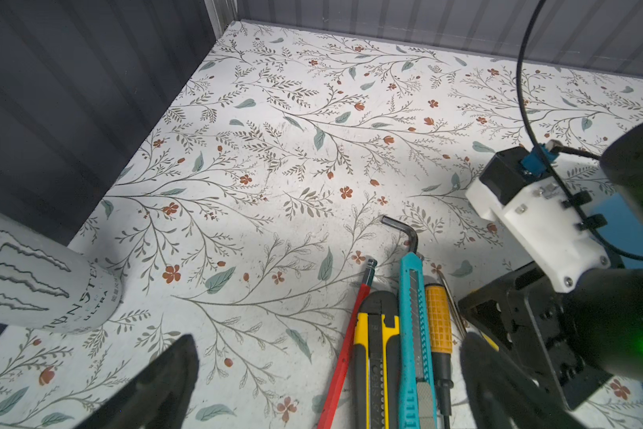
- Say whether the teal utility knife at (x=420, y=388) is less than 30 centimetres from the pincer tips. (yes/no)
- Yes
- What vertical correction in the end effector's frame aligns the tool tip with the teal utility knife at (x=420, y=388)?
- 14.4 centimetres down
